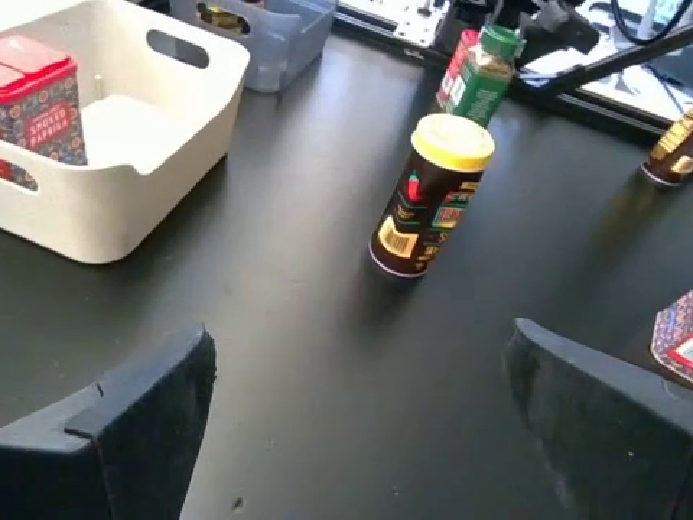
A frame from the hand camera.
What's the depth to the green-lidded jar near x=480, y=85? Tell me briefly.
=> Measured from the camera, the green-lidded jar near x=480, y=85 is 466 millimeters away.
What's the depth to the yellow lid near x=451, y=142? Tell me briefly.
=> Measured from the camera, the yellow lid near x=451, y=142 is 275 millimeters away.
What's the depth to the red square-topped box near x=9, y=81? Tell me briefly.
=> Measured from the camera, the red square-topped box near x=9, y=81 is 257 millimeters away.
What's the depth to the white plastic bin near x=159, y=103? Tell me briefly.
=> Measured from the camera, the white plastic bin near x=159, y=103 is 408 millimeters away.
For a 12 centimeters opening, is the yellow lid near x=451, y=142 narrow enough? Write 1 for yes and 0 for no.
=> 1
